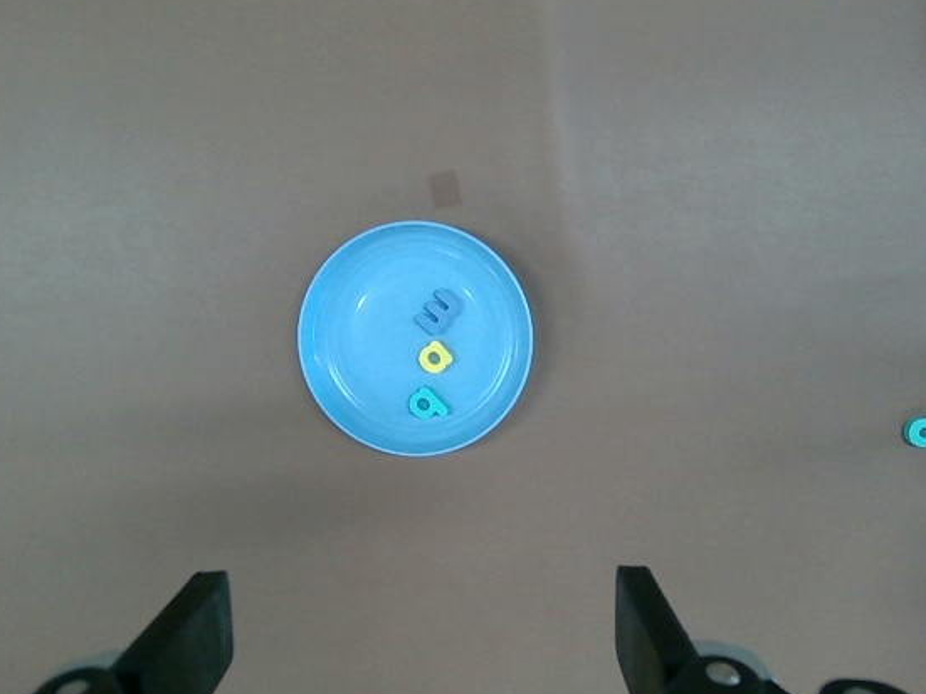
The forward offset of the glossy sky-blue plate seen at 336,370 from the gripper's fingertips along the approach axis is 40.5 centimeters.
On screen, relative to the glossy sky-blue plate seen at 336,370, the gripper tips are lower.
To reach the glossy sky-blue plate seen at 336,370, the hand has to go left.
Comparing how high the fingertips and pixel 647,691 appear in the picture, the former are higher.
